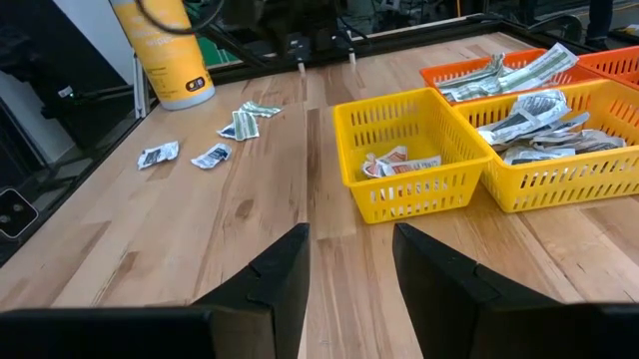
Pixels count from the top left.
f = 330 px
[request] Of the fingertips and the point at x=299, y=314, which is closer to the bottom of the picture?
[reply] The point at x=299, y=314 is nearer the bottom of the picture than the fingertips.
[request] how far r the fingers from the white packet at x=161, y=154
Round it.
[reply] I estimate 43 centimeters.
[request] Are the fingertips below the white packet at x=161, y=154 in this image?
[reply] Yes.
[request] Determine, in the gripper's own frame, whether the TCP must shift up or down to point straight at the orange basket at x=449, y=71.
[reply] Shift up.
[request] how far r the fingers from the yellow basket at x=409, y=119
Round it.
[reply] I estimate 29 centimeters.
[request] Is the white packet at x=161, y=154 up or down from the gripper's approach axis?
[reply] The gripper should go down.
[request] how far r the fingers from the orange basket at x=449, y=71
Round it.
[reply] I estimate 37 centimeters.
